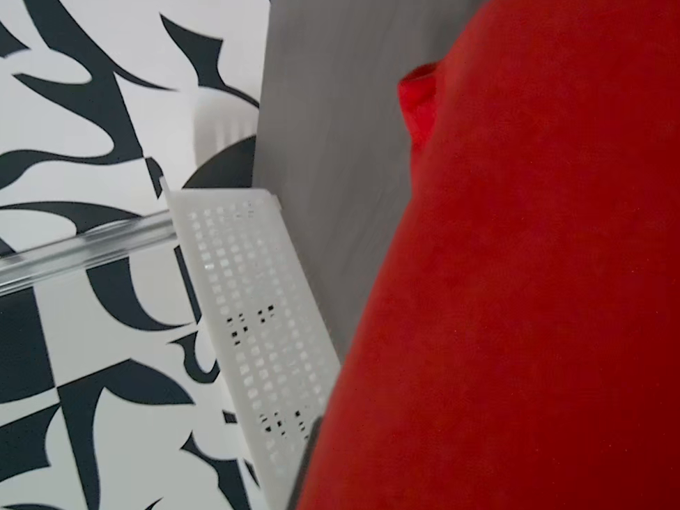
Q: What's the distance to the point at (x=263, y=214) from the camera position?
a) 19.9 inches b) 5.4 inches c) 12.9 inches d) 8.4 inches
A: a
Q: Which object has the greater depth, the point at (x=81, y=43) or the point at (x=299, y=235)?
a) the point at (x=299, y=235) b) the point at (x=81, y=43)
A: a
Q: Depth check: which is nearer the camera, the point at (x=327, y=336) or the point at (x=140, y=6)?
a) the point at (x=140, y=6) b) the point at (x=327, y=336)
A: a
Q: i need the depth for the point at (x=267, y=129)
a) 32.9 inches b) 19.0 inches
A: b
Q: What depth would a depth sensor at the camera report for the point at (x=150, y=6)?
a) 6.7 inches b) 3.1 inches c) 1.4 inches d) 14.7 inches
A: d
